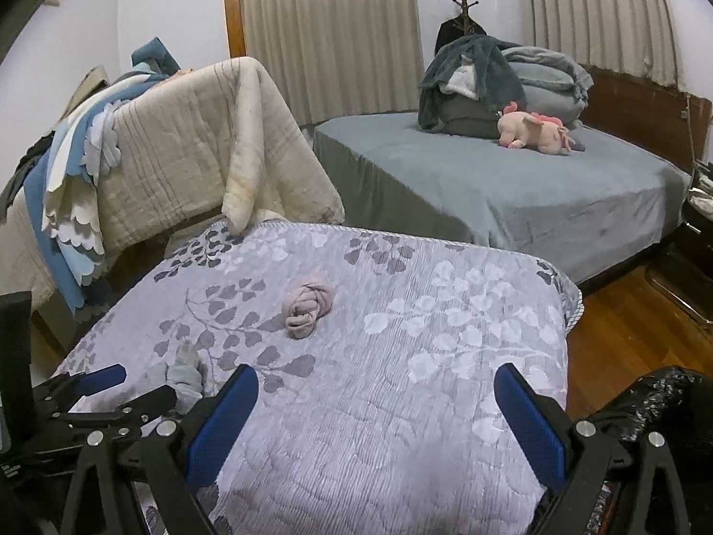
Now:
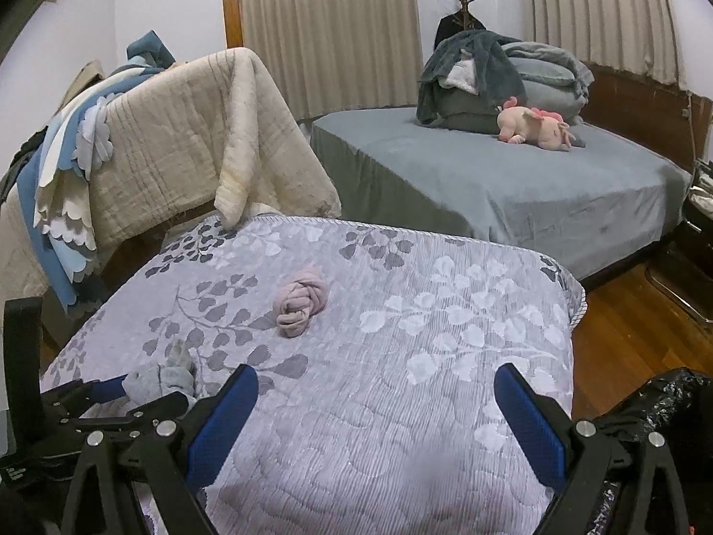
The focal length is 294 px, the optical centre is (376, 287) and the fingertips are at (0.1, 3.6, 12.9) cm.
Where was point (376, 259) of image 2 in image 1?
[379, 264]
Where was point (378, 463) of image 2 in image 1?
[382, 455]
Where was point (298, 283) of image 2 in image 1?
[306, 287]
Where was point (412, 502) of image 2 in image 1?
[413, 490]
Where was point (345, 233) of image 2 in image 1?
[349, 239]
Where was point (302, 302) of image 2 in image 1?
[309, 305]
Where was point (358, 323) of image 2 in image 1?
[362, 325]
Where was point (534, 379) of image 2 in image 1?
[529, 377]
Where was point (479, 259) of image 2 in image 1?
[477, 263]
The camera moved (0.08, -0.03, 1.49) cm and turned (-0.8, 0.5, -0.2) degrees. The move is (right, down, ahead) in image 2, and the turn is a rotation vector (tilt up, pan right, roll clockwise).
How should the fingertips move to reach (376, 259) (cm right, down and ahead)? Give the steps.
In image 1: (379, 264)
Lens distortion: small
Without the rotation = (379, 264) rotated by (0.8, -0.5, 0.2) degrees = (377, 260)
Disparity in x = 377 - 376 = 1 px, too small to triangulate
Depth ≈ 31.5 cm
Right of the camera = (x - centre x) × depth / focal length = (376 - 376) × 31.5 / 294 = 0.0 cm
Down from the camera = (y - centre y) × depth / focal length = (259 - 287) × 31.5 / 294 = -3.0 cm
From the fingertips = (right, down, depth) - fingertips = (0.0, -3.0, 31.5) - (0.1, 3.6, 12.9) = (-0.1, -6.6, 18.6) cm
Is that point where the fingertips would close? no
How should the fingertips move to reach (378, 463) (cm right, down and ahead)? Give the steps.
In image 1: (382, 455)
Lens distortion: too large to triangulate
Depth ≈ 15.6 cm
Right of the camera ≈ 0.1 cm
Down from the camera ≈ 10.7 cm
From the fingertips = (right, down, depth) - fingertips = (0.1, 10.7, 15.6) - (0.1, 3.6, 12.9) = (0.0, 7.1, 2.7) cm
Is that point where the fingertips would close? no
